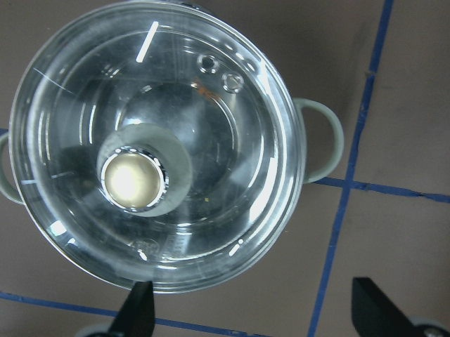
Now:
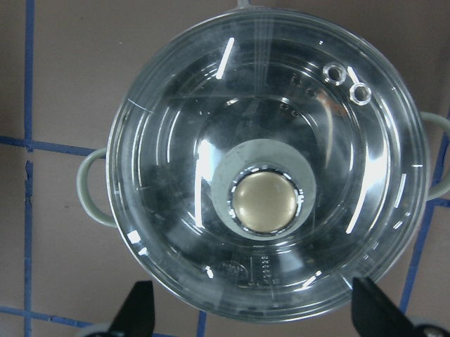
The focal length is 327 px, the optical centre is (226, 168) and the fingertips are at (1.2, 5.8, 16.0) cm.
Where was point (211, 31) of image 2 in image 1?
[100, 20]
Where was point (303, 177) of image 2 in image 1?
[178, 160]
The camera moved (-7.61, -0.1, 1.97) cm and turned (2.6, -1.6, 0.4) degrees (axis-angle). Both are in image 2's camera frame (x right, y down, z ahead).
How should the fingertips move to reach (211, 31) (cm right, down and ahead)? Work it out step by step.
In image 1: (100, 20)
Lens distortion: small
Corrected for the turn = (100, 20) rotated by (-2.6, 1.6, -0.4) degrees = (112, 40)
Shift in x = 112 - 211 = -99 px
Pixels from centre = 112 - 226 = -114 px
Depth = (focal length * move right - pixels from centre * move ahead) / shift = (327 * (-7.61) - (-114) * 1.97) / (-99) = (-2488.47 - (-224.58)) / (-99) = -2263.89 / (-99) = 22.9 cm
Right of the camera = (x - centre x) * depth / focal length = (211 - 226) * 22.9 / 327 = -1.1 cm
Down from the camera = (y - centre y) * depth / focal length = (31 - 168) * 22.9 / 327 = -9.6 cm
Offset = (right, down, depth) - fingertips = (-1.1, -9.6, 22.9) - (1.2, 5.8, 16.0) = (-2.3, -15.4, 6.9) cm
If I closed now, would that point be between the fingertips? no
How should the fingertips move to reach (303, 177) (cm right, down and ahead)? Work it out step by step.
In image 1: (178, 160)
Lens distortion: small
Corrected for the turn = (178, 160) rotated by (-2.6, 1.6, -0.4) degrees = (187, 175)
Shift in x = 187 - 303 = -116 px
Pixels from centre = 187 - 226 = -39 px
Depth = (focal length * move right - pixels from centre * move ahead) / shift = (327 * (-7.61) - (-39) * 1.97) / (-116) = (-2488.47 - (-76.83)) / (-116) = -2411.64 / (-116) = 20.8 cm
Right of the camera = (x - centre x) * depth / focal length = (303 - 226) * 20.8 / 327 = 4.9 cm
Down from the camera = (y - centre y) * depth / focal length = (177 - 168) * 20.8 / 327 = 0.6 cm
Offset = (right, down, depth) - fingertips = (4.9, 0.6, 20.8) - (1.2, 5.8, 16.0) = (3.7, -5.2, 4.8) cm
If I closed now, would that point be between the fingertips? no
